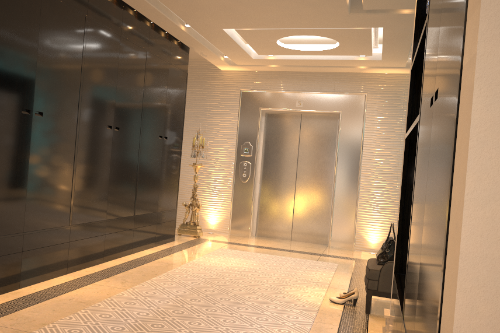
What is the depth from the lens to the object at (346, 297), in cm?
438.5
